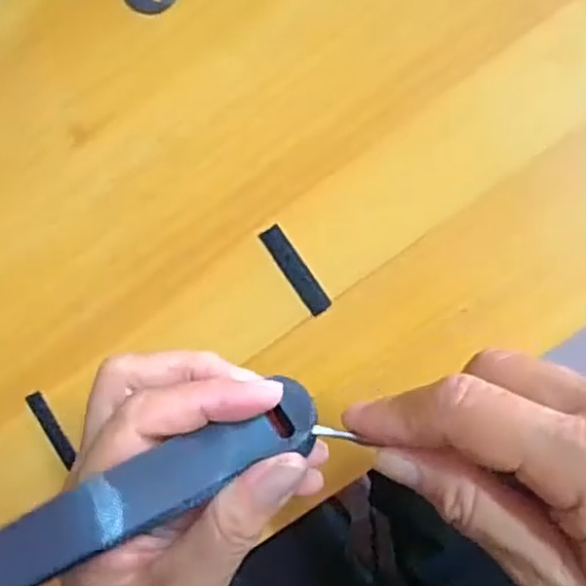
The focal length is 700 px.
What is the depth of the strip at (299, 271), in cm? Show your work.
Edge pixels: (266, 228), (324, 313)
Actual span ~ 4.8 cm
Apparent span = sqrt((324 - 266)**2 + (313 - 228)**2) = 103 px
Depth = focal length * actual span / apparent span = 700 * 4.8 / 103 = 32.6 cm
